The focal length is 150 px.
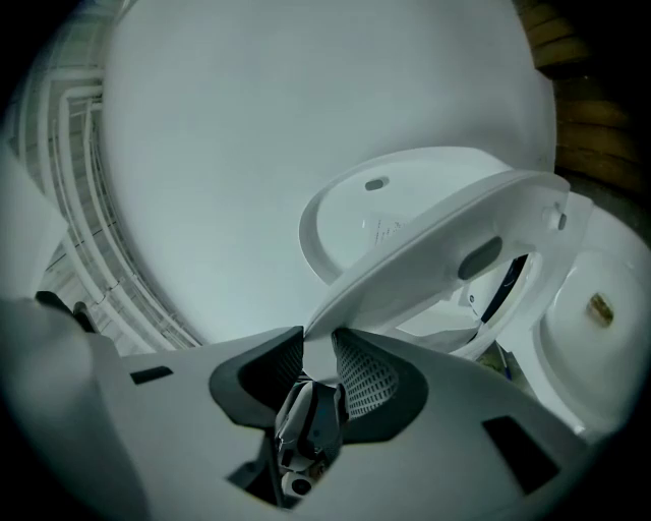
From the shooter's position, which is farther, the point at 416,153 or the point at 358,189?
the point at 358,189

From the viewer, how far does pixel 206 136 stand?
31.8 cm

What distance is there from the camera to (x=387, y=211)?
316 mm

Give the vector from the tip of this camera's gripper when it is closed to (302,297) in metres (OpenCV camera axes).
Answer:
(-0.081, 0.091, 0.448)

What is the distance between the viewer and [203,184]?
15.86 inches

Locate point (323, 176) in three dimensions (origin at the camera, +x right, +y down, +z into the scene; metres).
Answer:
(-0.006, -0.197, 0.341)

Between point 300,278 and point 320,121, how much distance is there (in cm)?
44.8

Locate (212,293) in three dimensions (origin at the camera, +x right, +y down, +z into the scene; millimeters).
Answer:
(-618, 188, 709)

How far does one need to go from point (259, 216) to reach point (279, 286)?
0.864 feet

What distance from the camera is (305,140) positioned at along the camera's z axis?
1.008 ft

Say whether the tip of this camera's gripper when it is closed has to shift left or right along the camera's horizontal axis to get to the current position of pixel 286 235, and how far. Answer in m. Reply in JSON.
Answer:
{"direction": "left", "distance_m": 0.111}

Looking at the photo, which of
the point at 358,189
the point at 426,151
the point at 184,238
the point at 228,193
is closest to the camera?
the point at 426,151

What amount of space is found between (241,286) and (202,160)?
1.651ft

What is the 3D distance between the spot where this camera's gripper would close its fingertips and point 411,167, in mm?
320

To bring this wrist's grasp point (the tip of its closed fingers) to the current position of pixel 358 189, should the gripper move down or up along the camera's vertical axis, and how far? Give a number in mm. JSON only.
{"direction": "up", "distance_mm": 204}

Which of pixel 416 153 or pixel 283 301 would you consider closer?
pixel 416 153

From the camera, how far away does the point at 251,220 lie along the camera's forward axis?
0.44m

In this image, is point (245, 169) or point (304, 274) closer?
point (245, 169)

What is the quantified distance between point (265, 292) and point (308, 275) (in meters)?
0.23

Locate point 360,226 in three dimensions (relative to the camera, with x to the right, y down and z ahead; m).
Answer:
(0.081, -0.077, 0.357)

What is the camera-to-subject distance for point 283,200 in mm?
390

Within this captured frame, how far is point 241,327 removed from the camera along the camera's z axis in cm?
82.2

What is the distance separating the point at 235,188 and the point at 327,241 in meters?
0.32

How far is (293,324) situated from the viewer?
655mm

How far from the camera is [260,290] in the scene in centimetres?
59.4

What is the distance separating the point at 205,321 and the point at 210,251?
0.77 m

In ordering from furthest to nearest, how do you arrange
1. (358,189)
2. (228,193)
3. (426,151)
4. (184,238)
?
(184,238) → (228,193) → (358,189) → (426,151)
